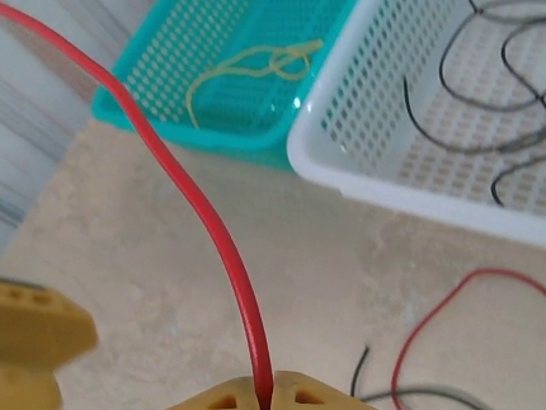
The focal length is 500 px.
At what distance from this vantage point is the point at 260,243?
18.77 inches

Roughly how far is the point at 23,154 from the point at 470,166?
0.62 metres

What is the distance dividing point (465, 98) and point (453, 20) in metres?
0.09

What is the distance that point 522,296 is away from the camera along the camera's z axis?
0.35 metres

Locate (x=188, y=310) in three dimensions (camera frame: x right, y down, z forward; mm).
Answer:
(-81, 101, 477)

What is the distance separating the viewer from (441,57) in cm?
47.4

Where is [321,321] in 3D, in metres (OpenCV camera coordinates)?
(0.040, 0.096, 0.411)

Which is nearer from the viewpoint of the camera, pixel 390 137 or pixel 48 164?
pixel 390 137

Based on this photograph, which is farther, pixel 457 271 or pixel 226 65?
pixel 226 65

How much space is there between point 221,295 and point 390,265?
160mm

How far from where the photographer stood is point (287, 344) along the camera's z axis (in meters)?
0.41

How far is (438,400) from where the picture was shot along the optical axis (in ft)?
1.13

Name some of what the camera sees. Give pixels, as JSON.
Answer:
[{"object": "red cable", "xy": [196, 192]}]

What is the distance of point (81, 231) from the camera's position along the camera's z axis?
608mm

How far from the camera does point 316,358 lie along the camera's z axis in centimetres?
39.7

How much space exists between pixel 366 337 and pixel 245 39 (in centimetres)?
41.0

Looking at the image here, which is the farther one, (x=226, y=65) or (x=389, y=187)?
(x=226, y=65)

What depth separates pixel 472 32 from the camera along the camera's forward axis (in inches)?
18.64
